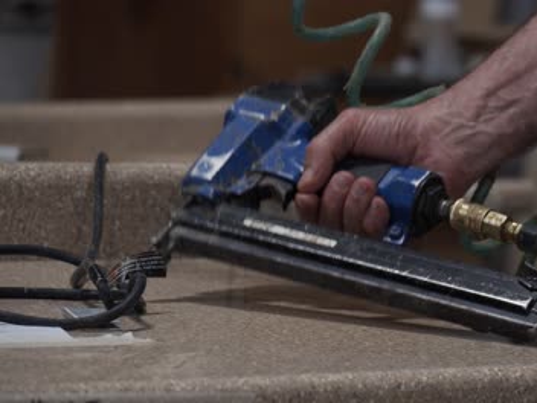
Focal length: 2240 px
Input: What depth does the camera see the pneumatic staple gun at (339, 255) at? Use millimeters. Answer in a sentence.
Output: The pneumatic staple gun at (339, 255) sits 1904 millimeters from the camera.
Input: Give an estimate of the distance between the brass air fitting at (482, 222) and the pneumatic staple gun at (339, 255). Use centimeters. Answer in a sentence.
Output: The pneumatic staple gun at (339, 255) lies at a distance from the brass air fitting at (482, 222) of about 13 centimeters.
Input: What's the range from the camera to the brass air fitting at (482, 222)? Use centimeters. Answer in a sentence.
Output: From the lens, the brass air fitting at (482, 222) is about 192 centimeters away.
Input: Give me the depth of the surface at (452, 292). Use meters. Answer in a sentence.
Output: The distance from the camera to the surface at (452, 292) is 1.83 meters.
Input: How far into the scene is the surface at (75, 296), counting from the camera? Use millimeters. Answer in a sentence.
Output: Along the camera's viewing axis, the surface at (75, 296) is 1866 millimeters out.
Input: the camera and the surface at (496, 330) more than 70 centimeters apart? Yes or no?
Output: Yes.
